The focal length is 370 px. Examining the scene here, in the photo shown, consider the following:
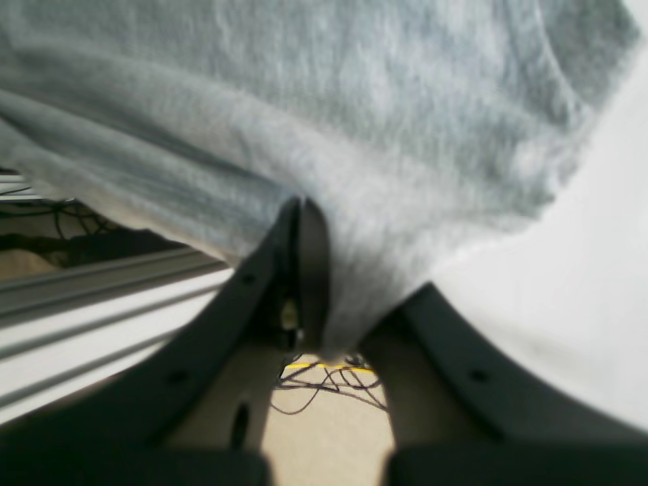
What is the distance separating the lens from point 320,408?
1.127 metres

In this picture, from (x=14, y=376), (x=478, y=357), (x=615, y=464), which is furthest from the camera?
(x=14, y=376)

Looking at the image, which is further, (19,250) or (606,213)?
(19,250)

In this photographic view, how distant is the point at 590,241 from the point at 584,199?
0.048ft

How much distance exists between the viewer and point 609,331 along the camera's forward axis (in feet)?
0.417

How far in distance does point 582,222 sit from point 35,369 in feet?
0.932

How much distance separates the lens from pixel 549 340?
13.9 centimetres

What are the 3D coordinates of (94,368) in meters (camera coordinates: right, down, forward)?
(-0.153, 0.084, 0.248)

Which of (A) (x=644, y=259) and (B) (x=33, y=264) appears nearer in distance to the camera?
(A) (x=644, y=259)

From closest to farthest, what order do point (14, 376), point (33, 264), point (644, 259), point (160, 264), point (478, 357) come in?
point (478, 357)
point (644, 259)
point (14, 376)
point (160, 264)
point (33, 264)

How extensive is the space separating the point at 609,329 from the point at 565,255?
0.030m

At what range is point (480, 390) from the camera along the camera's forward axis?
0.054m

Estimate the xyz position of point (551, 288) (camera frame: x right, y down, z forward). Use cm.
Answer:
(8.5, 1.7, 13.5)

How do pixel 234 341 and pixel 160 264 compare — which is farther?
pixel 160 264

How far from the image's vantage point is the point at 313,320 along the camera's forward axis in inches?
3.86

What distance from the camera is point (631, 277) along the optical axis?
0.398ft

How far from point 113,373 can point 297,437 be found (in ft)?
3.496

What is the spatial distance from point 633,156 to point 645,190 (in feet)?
0.038

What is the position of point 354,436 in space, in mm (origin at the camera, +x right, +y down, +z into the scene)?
(92, 571, 1088)

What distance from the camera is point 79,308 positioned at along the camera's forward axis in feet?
0.753

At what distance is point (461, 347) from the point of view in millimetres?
64

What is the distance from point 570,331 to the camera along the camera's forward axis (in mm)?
134
